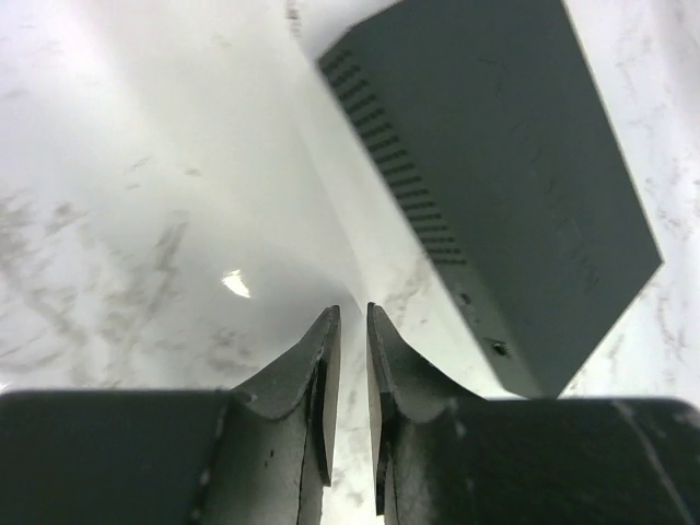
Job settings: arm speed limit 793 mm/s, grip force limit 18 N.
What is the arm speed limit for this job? 793 mm/s
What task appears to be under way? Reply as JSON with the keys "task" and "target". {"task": "possibly approaching an object to pick it up", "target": "dark grey slotted box"}
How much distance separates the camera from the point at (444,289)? 18 cm.
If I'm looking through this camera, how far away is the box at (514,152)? 16 cm.
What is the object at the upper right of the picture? A dark grey box-like device with slots
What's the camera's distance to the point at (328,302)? 15 cm.
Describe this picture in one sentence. Two dark gripper fingers reach over a white marbled surface towards a flat, dark grey box-like object with a row of slots along one side.
